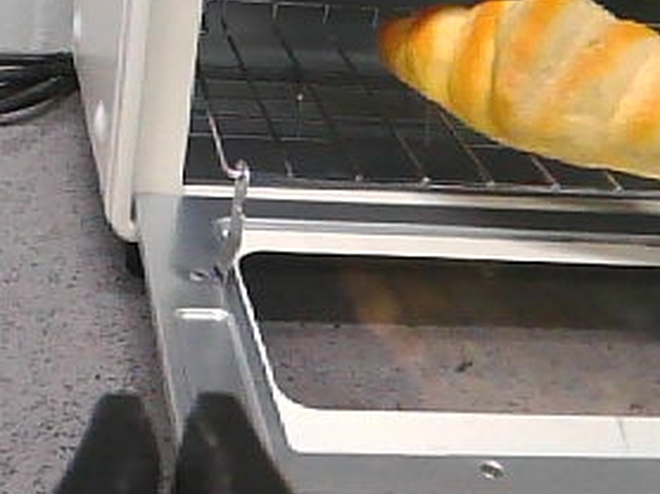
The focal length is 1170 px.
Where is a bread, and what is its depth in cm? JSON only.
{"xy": [568, 81], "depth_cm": 40.0}
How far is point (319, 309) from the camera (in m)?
0.45
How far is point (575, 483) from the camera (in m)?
0.32
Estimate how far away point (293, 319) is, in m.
0.44
